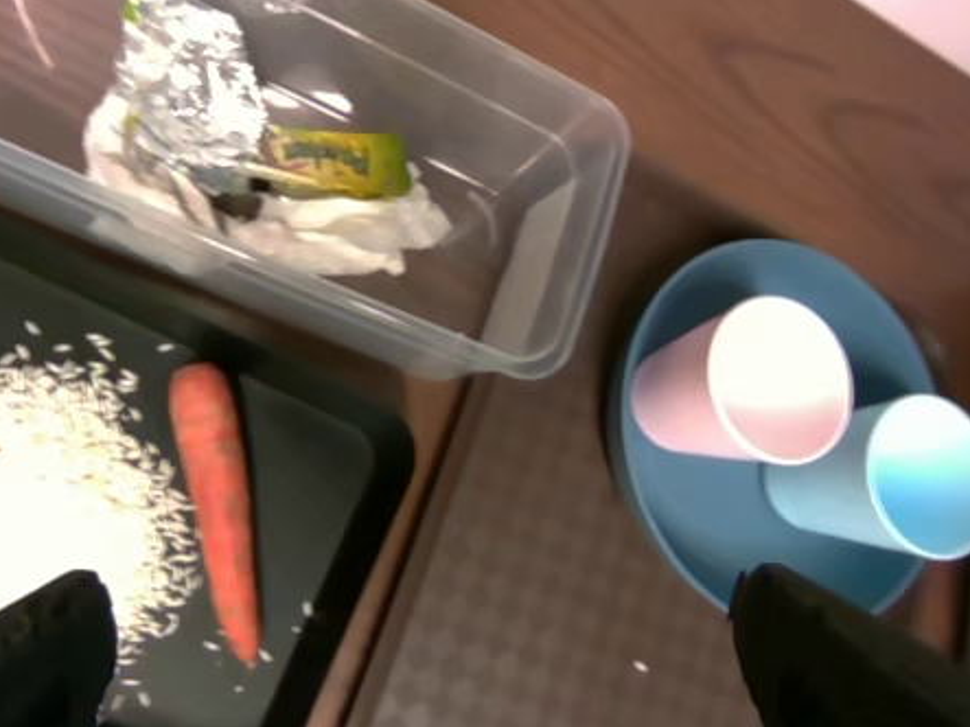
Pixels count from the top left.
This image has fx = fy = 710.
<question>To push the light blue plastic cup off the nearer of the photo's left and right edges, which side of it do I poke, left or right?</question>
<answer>left</answer>
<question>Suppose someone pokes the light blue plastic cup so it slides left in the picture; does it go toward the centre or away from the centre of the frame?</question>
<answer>toward the centre</answer>
